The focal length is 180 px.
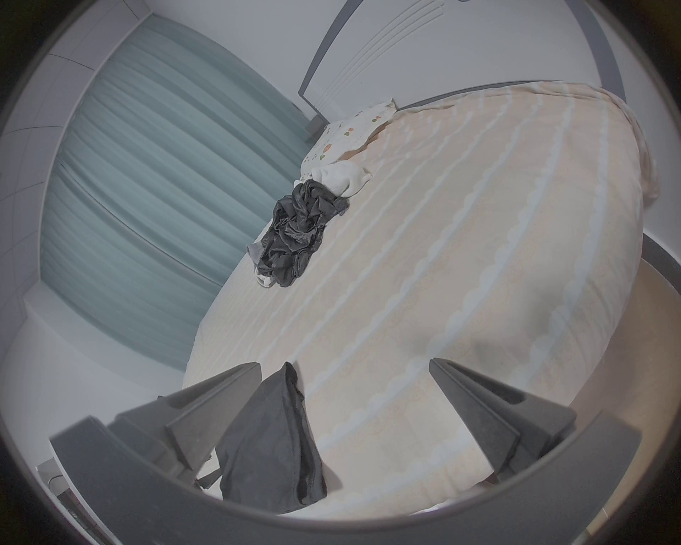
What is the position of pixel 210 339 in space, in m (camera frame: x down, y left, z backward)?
(0.348, 0.688, -0.817)

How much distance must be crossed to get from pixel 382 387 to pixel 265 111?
1807 mm

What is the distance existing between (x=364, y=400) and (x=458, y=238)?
0.22 meters

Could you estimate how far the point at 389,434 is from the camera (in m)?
0.14

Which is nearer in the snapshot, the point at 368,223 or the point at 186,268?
the point at 368,223

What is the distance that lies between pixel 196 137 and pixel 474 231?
181.6 cm

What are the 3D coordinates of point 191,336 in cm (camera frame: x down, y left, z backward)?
(74.1, 174.6, -172.1)

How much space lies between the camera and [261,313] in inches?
19.32

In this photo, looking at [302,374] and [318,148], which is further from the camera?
[318,148]

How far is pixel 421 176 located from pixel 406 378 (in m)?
0.33

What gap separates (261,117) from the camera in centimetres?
112.2

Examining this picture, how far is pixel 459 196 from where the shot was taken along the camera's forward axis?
0.22 m

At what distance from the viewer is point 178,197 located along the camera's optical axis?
1143 millimetres

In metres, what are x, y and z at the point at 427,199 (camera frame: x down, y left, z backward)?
(-0.119, -0.140, -0.266)

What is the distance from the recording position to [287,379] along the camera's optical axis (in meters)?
0.24

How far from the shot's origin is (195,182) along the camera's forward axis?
1.16 m

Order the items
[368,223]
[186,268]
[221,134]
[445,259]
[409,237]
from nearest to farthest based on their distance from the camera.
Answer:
1. [445,259]
2. [409,237]
3. [368,223]
4. [221,134]
5. [186,268]

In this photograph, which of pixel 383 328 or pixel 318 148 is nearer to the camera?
pixel 383 328

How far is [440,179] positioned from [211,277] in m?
1.93

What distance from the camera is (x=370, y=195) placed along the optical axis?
0.40m

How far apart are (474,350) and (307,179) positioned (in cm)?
48.5

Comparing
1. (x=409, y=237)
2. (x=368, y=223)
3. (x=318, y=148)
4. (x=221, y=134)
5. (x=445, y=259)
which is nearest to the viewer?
(x=445, y=259)

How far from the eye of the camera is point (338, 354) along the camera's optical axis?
0.24m
